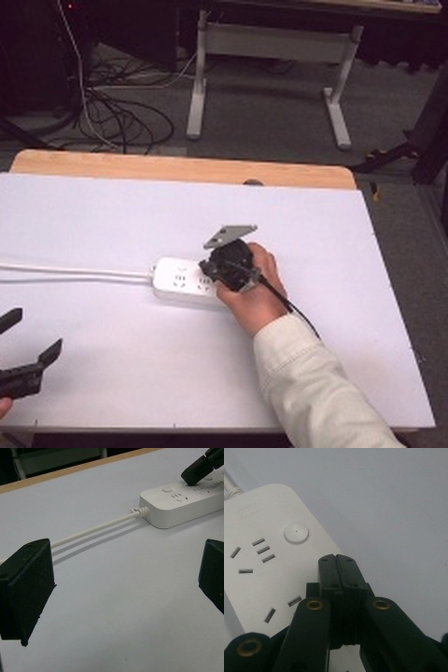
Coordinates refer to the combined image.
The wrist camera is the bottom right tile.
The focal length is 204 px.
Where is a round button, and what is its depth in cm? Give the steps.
Position in the image: (296, 534)
Edges: (284, 533), (308, 533)
Span in the image = 308 - 284 = 24 px
Real span ~ 1.5 cm
Distance from the camera = focal length * real span / span in the image = 204 * 1.5 / 24 = 12.8 cm
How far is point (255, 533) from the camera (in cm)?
12.3
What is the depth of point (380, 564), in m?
0.15
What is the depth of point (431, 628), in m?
0.14
